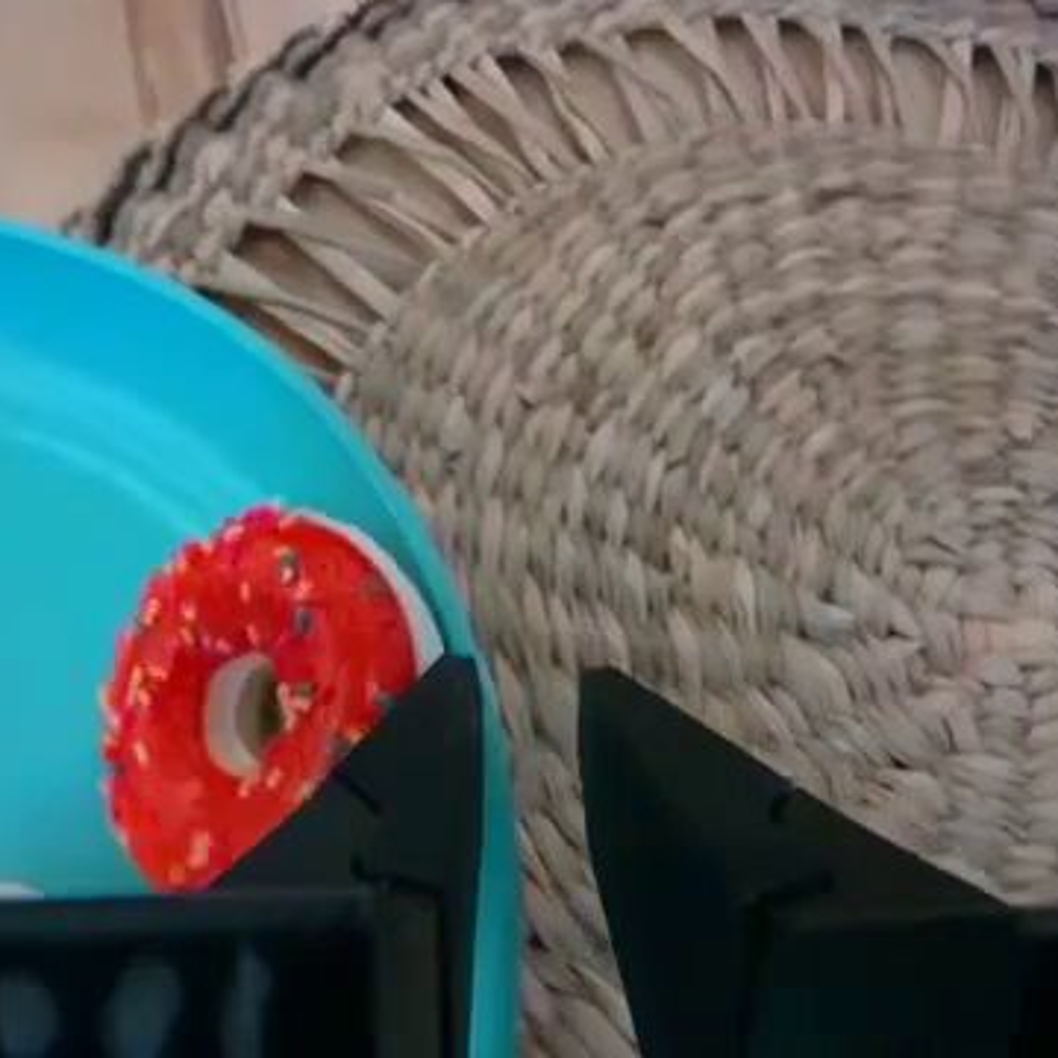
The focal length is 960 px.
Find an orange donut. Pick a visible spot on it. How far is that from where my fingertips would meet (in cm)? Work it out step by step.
Where the fingertips would meet: at (540, 705), depth ~ 11.0 cm
Orange donut: at (277, 645), depth ~ 11.9 cm
Ahead = object depth - fingertip depth = 11.9 - 11.0 = 0.9 cm
Right of the fingertips ~ -3.2 cm
Down from the fingertips ~ -0.6 cm
Distance = sqrt(ahead**2 + right**2 + down**2) = sqrt(0.9**2 + (-3.2)**2 + (-0.6)**2) = 3.4 cm
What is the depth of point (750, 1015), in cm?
6.2
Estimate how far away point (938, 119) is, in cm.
22.2
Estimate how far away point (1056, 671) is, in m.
0.161
